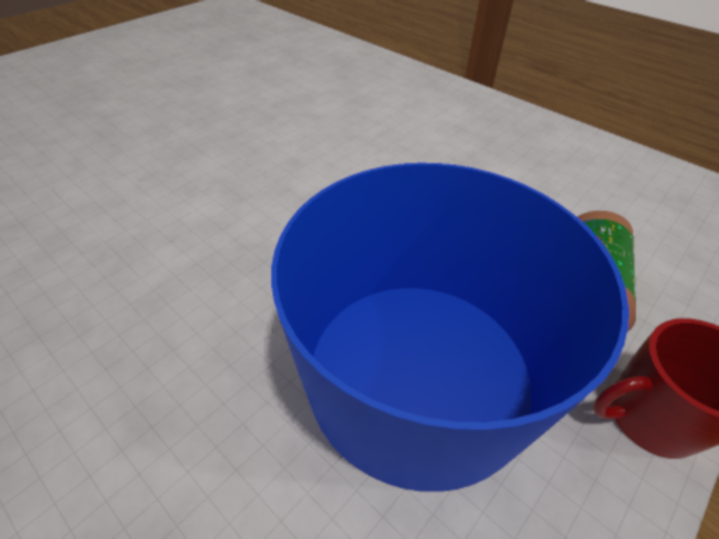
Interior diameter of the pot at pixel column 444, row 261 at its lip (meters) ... 0.231
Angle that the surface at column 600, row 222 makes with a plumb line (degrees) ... 74
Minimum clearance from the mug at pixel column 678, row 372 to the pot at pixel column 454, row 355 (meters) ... 0.029
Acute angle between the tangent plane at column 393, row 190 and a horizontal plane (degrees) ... 85
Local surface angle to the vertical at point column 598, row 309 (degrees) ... 5
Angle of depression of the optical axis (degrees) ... 47
